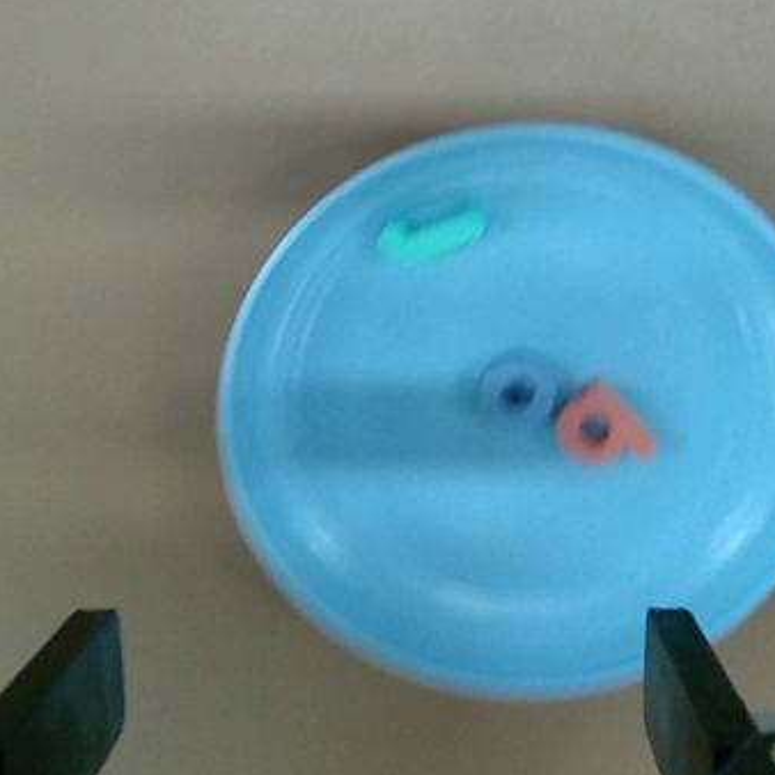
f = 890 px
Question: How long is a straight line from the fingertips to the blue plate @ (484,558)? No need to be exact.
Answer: 6 inches from the fingertips.

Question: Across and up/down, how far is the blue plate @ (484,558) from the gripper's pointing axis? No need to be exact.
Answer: Go 1 inch right and 2 inches down.

